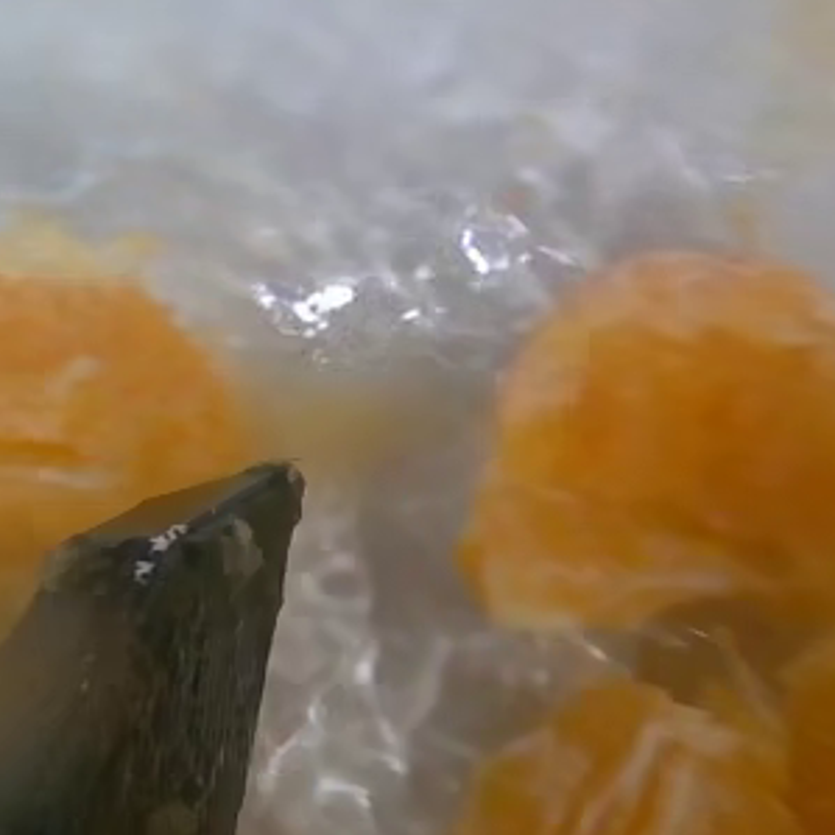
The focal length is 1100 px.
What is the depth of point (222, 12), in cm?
14.4
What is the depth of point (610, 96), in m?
0.139
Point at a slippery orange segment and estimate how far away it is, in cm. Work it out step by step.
Location: (724, 462)
Edge pixels: (720, 259), (731, 610)
Apparent span = sqrt((731 - 720)^2 + (610 - 259)^2) = 351 px
Actual span ≈ 3.2 cm
Depth = focal length * actual span / apparent span = 1100 * 3.2 / 351 = 10.0 cm
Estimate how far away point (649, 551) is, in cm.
9.8
